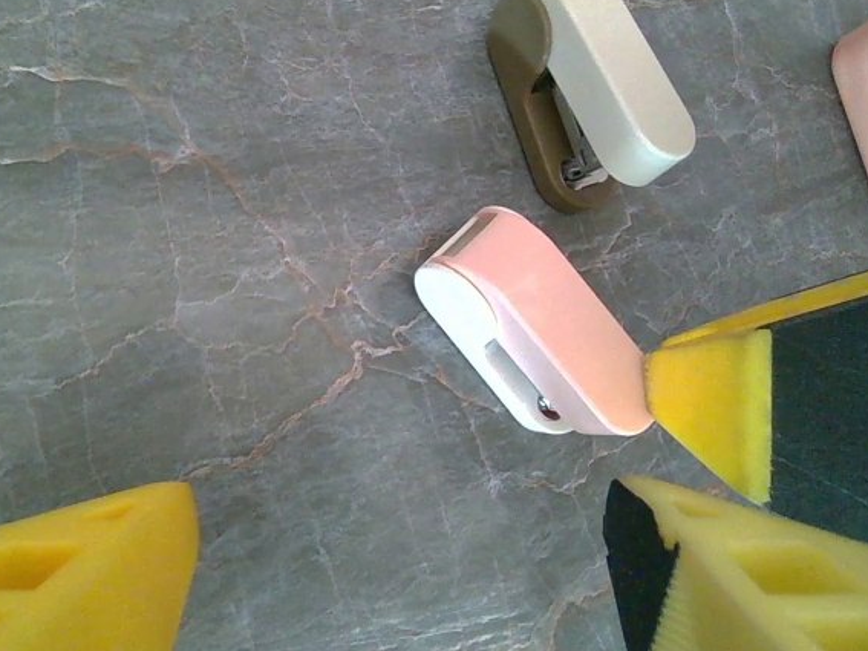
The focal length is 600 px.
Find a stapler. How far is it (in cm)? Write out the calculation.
Pixel: (599, 114)
Opposite edges: (510, 115), (656, 59)
Span in pixels = sqrt((656 - 510)^2 + (115 - 59)^2) = 156 px
Physical span: about 4.2 cm
Distance = focal length * physical span / span in pixels = 600 * 4.2 / 156 = 16.2 cm
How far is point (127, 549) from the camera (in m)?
0.074
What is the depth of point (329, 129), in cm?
16.3
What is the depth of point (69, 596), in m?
0.062
